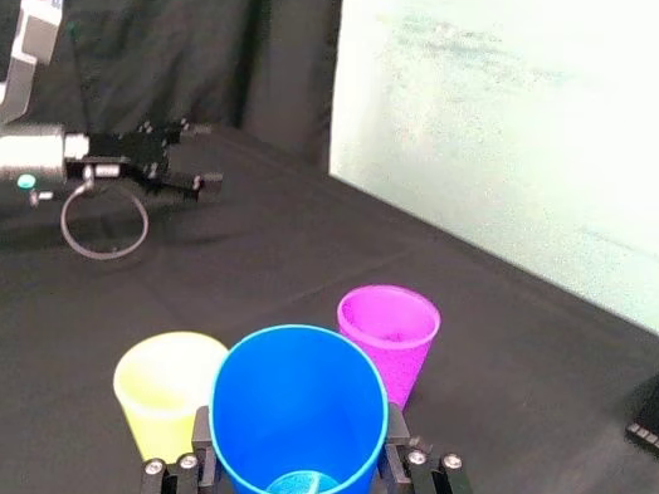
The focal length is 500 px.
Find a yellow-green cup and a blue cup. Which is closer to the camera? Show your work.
Yellow-green cup: at (165, 376), depth: about 29.3 cm
Blue cup: at (299, 401), depth: about 19.6 cm
Depths: 19.6 < 29.3
Closer to the camera: blue cup
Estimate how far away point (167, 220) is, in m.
0.608
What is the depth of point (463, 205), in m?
0.890
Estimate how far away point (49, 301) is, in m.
0.461
